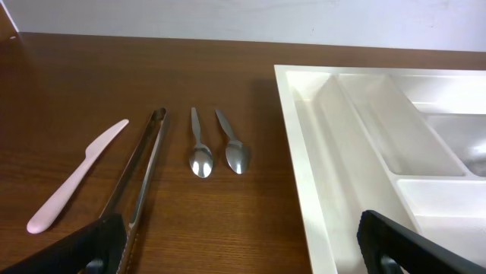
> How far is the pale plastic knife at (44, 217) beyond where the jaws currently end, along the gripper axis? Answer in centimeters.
10.9
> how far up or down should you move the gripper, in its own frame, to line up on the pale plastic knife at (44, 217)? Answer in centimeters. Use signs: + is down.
10.3
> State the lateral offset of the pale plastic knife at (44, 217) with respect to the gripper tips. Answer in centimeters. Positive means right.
-19.5
